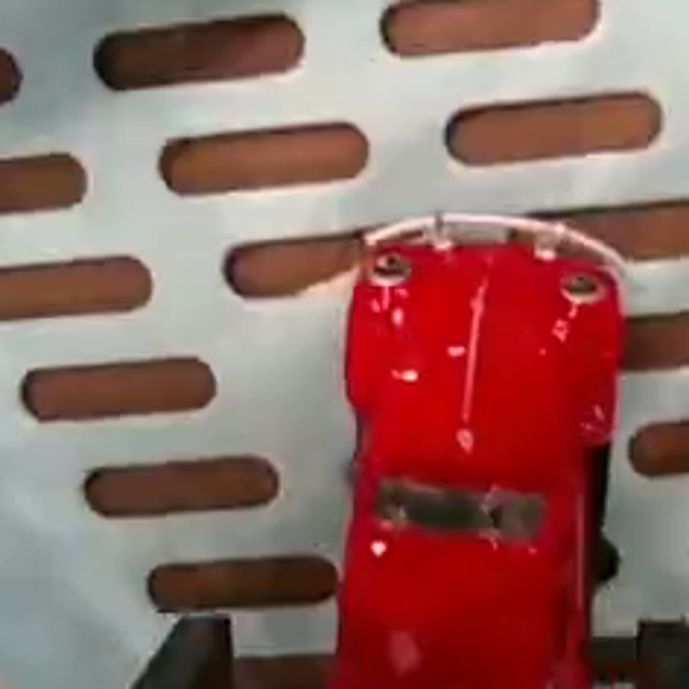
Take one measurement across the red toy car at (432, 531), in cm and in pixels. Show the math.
Actual span ~ 3.7 cm
Edge pixels: (348, 524), (590, 545)
Span in pixels = sqrt((590 - 348)**2 + (545 - 524)**2) = 243 px
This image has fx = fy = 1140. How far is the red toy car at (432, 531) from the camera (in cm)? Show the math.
Depth = focal length * actual span / span in pixels = 1140 * 3.7 / 243 = 17.4 cm
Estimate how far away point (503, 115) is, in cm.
19.9
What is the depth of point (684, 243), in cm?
20.0
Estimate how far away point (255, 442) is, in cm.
21.0
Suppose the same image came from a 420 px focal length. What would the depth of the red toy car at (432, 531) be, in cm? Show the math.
Depth = focal length * actual span / span in pixels = 420 * 3.7 / 243 = 6.4 cm
